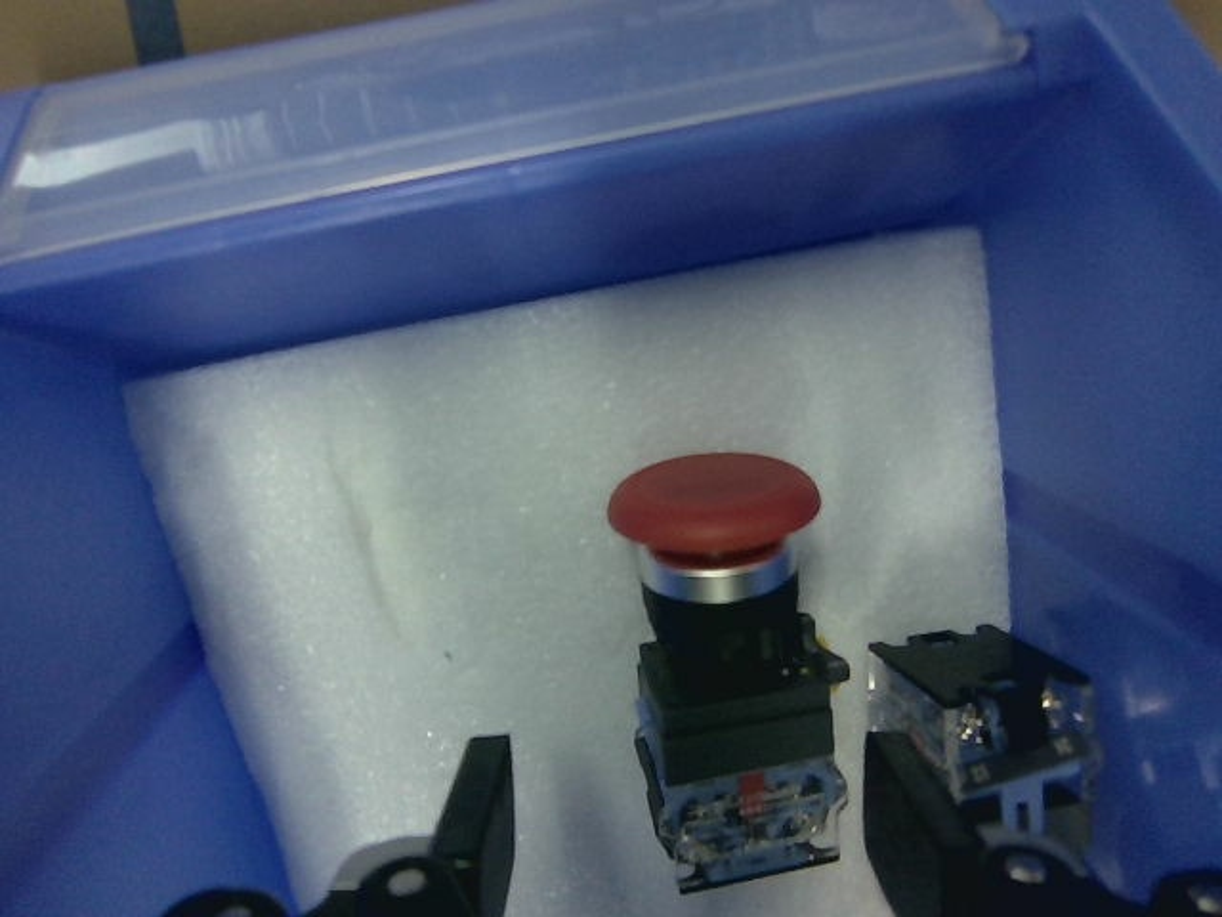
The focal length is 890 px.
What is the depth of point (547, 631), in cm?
18.4
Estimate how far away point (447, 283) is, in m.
0.154
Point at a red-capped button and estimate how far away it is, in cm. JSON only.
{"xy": [715, 505], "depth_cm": 15.2}
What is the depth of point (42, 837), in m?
0.130
